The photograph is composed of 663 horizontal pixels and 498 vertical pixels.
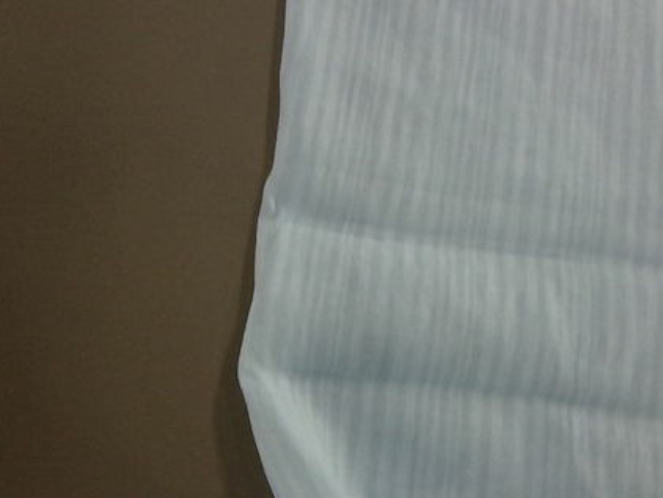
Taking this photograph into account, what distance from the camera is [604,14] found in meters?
0.224

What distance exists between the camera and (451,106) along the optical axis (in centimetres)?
21.4

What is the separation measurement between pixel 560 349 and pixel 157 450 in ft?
0.358

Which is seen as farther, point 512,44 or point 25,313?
point 512,44

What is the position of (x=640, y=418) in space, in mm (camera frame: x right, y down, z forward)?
(84, 46, 192)

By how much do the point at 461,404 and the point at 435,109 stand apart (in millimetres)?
85

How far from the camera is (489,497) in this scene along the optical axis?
0.185 m

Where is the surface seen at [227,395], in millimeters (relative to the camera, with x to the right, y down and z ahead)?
(-27, 38, 191)

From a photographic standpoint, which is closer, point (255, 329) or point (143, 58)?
point (255, 329)

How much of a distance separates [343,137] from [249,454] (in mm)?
91

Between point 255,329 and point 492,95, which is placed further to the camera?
point 492,95

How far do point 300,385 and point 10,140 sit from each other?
0.342 ft

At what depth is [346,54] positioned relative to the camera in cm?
21.7

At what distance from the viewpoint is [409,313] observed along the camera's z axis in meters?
0.197

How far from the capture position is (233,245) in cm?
20.1

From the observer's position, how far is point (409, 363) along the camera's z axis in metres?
0.194

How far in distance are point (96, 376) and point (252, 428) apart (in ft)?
0.138

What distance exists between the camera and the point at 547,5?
224 mm

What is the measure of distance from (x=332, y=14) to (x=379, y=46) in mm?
17

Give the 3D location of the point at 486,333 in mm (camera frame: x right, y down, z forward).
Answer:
(42, 23, 196)

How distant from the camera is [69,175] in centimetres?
20.5
